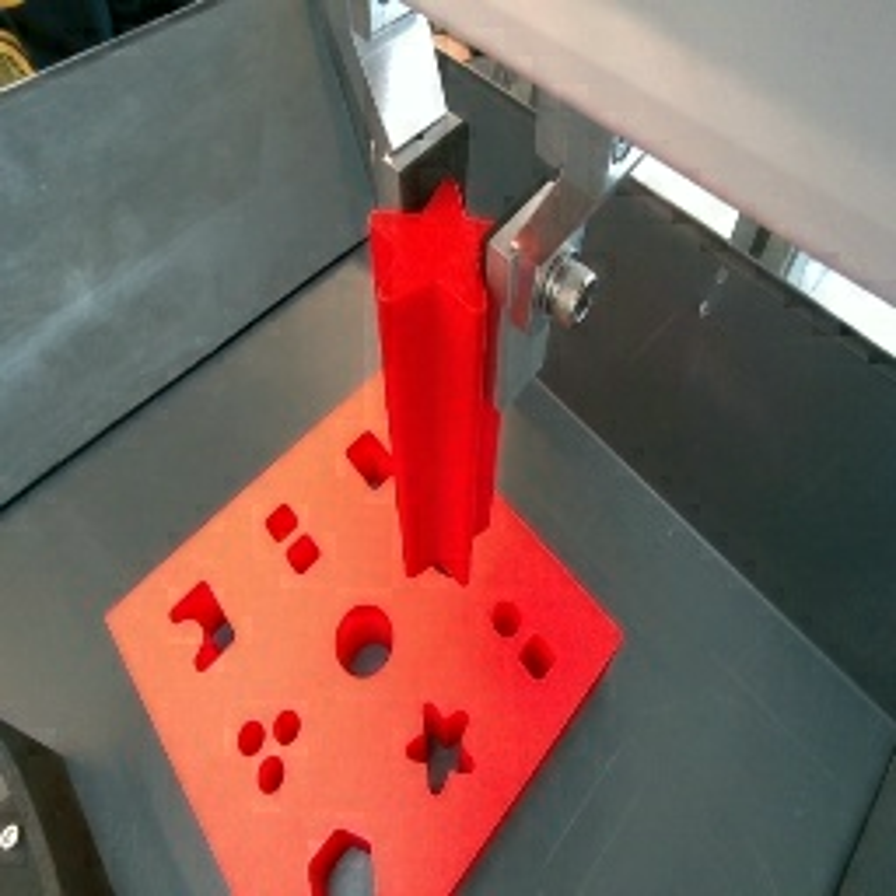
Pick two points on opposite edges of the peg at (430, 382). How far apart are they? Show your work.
Physical size ≈ 2.6 cm
Endpoints: (387, 385), (492, 379)
Apparent size = sqrt((492 - 387)^2 + (385 - 379)^2) = 105 px
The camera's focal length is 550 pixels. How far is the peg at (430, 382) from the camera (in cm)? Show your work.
Depth = focal length * physical size / apparent size = 550 * 2.6 / 105 = 13.6 cm
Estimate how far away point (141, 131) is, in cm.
43.0
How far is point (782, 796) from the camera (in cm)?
33.8
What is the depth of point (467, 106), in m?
0.41
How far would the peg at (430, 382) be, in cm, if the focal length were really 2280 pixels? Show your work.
Depth = focal length * physical size / apparent size = 2280 * 2.6 / 105 = 56.5 cm
